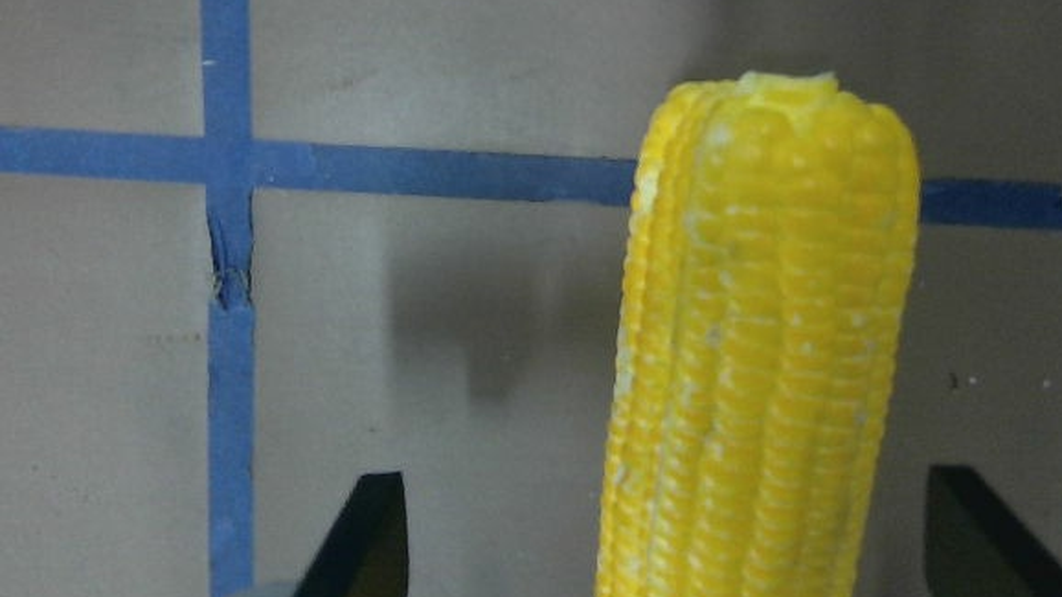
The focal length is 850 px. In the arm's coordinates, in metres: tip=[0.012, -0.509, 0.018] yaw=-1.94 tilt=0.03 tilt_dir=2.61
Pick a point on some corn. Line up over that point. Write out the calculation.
Corn: at (774, 219)
Where the gripper would land: (658, 489)
Error right in the picture ≈ 0.017 m
Error up in the picture ≈ 0.056 m
Picture right, in the arm's axes = (cos(yaw), sin(yaw)) = (cos(-1.94), sin(-1.94)) = (-0.361, -0.933)
Picture up, in the arm's axes = (-sin(yaw), cos(yaw)) = (0.933, -0.361)
Move = error right * picture right + error up * picture up = 0.017 * (-0.361, -0.933) + 0.056 * (0.933, -0.361) = (0.046, -0.036) m
Goal = tip + move = (0.012, -0.509) + (0.046, -0.036) = (0.058, -0.545) m
Distance to move = sqrt(0.046^2 + (-0.036)^2) = 0.058 m
Lined up before the move (within 0.02 m)? 0.058 >= 0.02, so no
